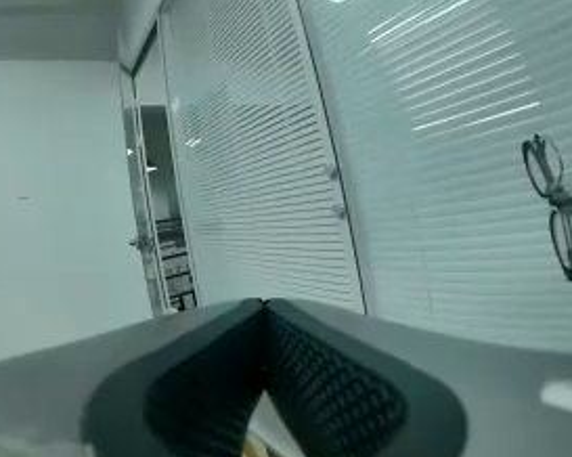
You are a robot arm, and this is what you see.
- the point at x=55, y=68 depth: 185.8 centimetres.
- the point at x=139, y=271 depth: 238.3 centimetres.
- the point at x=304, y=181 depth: 89.2 centimetres.
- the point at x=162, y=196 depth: 297.7 centimetres.
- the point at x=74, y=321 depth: 208.2 centimetres.
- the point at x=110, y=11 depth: 210.2 centimetres.
